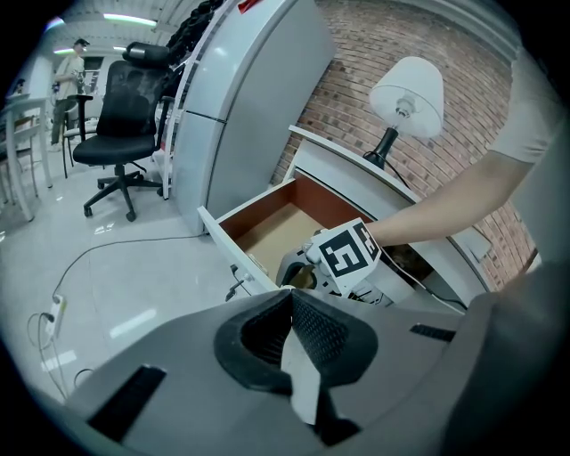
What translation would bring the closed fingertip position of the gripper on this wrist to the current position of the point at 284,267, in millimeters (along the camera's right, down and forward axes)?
(-13, 30, 151)

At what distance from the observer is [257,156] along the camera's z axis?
0.758 metres

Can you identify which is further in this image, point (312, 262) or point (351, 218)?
point (351, 218)

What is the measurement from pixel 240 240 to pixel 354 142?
0.858 metres

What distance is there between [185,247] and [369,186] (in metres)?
0.927

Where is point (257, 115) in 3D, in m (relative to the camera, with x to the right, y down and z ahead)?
(-0.147, -0.553, 0.554)

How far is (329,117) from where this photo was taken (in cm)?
73.2

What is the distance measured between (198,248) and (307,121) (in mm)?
1119

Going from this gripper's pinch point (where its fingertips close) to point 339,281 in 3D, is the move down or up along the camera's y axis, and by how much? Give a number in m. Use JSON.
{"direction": "down", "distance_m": 0.025}

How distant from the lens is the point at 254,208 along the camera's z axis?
1.104 feet

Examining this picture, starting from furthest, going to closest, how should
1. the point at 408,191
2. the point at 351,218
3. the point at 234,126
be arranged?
the point at 234,126
the point at 351,218
the point at 408,191

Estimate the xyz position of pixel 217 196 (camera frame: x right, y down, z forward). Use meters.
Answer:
(-0.398, -0.169, 0.712)

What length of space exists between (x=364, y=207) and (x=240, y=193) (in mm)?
769

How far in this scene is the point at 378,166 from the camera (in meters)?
0.298

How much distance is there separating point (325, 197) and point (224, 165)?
54.1 centimetres

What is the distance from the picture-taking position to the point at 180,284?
0.531 metres

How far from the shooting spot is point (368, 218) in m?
0.320

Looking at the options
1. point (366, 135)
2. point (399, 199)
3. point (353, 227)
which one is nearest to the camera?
point (353, 227)

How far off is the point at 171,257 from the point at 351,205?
0.880m

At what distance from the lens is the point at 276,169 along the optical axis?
1.035m

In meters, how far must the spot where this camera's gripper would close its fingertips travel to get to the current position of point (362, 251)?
0.097

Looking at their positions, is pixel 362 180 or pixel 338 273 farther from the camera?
pixel 362 180

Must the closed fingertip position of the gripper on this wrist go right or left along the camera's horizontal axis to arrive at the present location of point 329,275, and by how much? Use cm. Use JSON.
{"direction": "right", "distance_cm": 6.2}

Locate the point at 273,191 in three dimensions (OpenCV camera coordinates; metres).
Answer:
(-0.036, -0.093, 0.358)

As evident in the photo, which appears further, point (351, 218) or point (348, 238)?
point (351, 218)

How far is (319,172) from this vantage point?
34.7 cm

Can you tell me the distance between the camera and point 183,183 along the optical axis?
2.302 feet
